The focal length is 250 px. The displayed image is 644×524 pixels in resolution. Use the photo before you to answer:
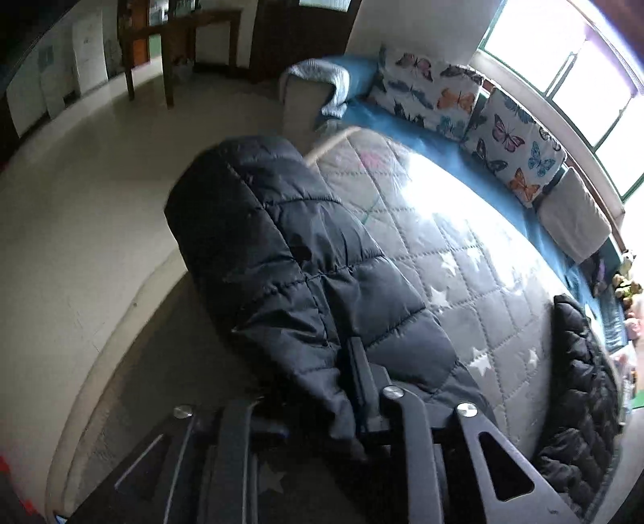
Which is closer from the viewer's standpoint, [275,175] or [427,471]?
[427,471]

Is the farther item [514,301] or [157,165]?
[157,165]

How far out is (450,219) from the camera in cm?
31.5

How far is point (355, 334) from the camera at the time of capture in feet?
0.387

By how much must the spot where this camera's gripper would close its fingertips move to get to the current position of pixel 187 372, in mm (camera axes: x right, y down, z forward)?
(-117, 46, 51)

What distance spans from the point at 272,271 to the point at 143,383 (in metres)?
0.186

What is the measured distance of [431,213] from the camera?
1.010ft

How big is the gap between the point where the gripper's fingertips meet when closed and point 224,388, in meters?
0.109

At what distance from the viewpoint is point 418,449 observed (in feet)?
0.159

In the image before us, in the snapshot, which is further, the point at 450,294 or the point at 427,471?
the point at 450,294

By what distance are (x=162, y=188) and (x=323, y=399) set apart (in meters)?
1.389

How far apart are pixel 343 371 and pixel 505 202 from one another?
5.387 ft

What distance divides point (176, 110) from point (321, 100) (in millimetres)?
1260

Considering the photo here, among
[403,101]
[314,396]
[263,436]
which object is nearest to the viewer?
[263,436]

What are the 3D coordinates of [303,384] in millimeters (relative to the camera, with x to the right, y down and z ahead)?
(-7, 41, 89)

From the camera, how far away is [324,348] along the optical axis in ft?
0.352

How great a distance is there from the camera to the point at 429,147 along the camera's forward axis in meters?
1.185

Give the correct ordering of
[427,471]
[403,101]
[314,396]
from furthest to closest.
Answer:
[403,101]
[314,396]
[427,471]

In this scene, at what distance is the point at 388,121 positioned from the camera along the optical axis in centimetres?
121.4

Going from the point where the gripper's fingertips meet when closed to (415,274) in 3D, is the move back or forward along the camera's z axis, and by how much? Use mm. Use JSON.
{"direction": "forward", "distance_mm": 130}

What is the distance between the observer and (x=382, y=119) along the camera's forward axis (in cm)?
120.5

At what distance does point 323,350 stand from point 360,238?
7.0 centimetres

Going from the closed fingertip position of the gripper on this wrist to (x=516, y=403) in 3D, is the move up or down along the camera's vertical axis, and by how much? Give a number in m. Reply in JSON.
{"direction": "down", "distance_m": 0.130}

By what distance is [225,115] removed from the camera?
4.532 feet

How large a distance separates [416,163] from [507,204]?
1.322 m

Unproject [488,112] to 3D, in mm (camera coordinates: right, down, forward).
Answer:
(1165, -1168, 1116)

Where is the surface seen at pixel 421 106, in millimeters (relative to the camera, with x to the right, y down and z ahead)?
(677, -1178, 1265)
